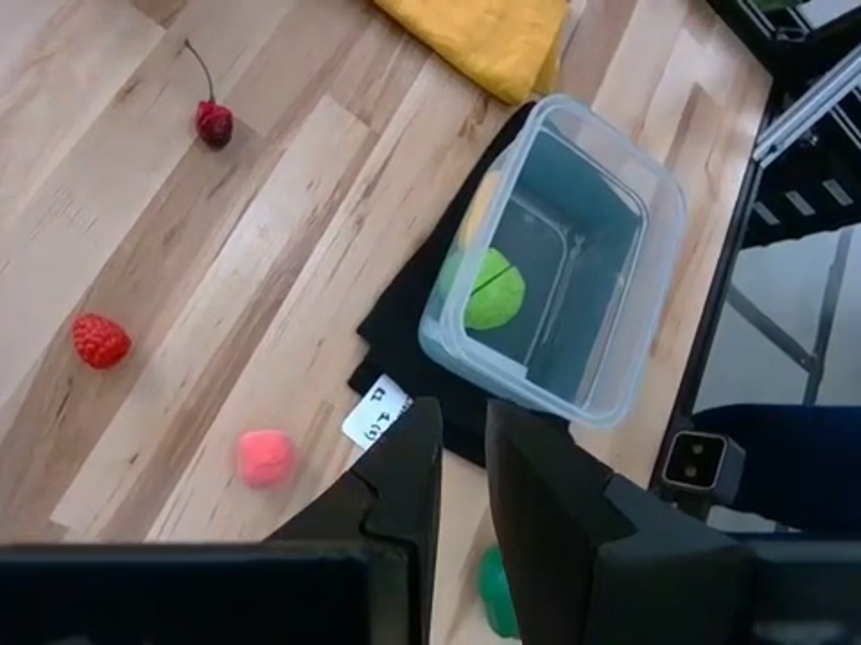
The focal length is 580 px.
**Need to align with the cherry located at (212, 122): what's my horizontal and vertical correction? (Unit: mm) Digits only. Count right and up as positive.**
-124, +53

**The strawberry located at (99, 337), left or right of the fingertips, and how much? (Unit: mm) Digits only. Positive means right.**
-164

**How far must I push the gripper forward so the fingertips line up with the cherry located at (212, 122)? (Unit: mm) Digits only.**
238

**Estimate how much forward motion is left before the fingertips draw even with the strawberry located at (99, 337). (Unit: mm) Digits only.**
160

